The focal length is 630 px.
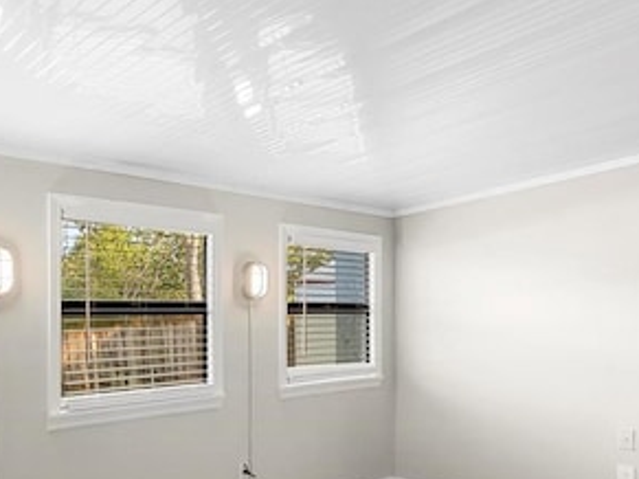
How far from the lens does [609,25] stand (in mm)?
2292

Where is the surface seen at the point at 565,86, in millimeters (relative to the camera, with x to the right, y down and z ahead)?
(945, -583, 2828)

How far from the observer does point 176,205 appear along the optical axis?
3709 millimetres

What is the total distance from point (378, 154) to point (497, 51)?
4.13 ft

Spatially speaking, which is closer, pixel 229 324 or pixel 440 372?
pixel 229 324

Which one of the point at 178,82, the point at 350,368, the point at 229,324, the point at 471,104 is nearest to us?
the point at 178,82

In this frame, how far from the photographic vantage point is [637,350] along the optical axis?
13.0 ft

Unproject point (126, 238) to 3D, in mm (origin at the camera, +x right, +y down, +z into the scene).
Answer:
(-1093, -6, 3462)

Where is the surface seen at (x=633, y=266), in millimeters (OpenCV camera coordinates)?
(1778, 192, 4043)

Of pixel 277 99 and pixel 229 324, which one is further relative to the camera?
pixel 229 324

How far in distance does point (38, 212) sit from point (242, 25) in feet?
5.35

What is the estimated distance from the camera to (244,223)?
13.5 ft

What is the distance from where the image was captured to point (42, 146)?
302cm

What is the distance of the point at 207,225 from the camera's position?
385 centimetres

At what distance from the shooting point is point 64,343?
3090mm

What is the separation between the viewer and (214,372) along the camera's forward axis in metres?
3.79

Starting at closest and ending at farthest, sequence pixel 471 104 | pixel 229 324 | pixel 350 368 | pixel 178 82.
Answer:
1. pixel 178 82
2. pixel 471 104
3. pixel 229 324
4. pixel 350 368

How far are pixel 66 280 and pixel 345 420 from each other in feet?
7.90

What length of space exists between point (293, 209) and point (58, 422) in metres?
2.19

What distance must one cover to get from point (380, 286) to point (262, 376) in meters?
1.40

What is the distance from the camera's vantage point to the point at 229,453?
3789mm

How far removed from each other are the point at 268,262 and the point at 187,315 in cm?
74
